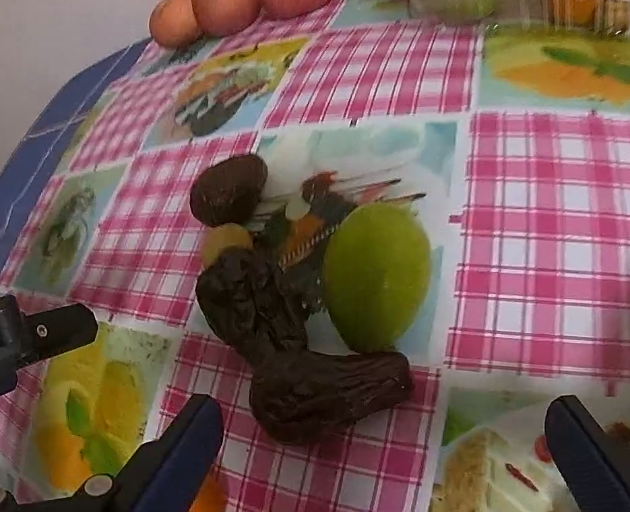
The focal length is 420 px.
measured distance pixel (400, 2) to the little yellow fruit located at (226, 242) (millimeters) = 253
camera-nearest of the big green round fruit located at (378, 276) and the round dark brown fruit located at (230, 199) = big green round fruit
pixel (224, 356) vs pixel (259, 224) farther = pixel (259, 224)
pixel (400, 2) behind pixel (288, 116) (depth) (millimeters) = 51
